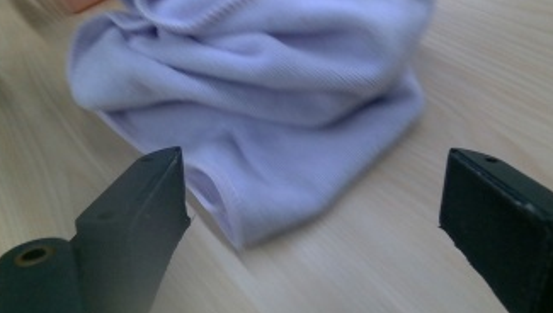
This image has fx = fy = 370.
distance camera to the spot at <62, 162>: 232 mm
farther of the spot at <485, 116> and the spot at <541, 179>: the spot at <485, 116>
the cloth at pixel <261, 53> depth value: 179 mm
camera proximity the spot at <14, 128> vs the spot at <393, 24>: the spot at <393, 24>
depth to the spot at <148, 189>: 81 mm
the spot at <455, 237> range from camera: 94 mm
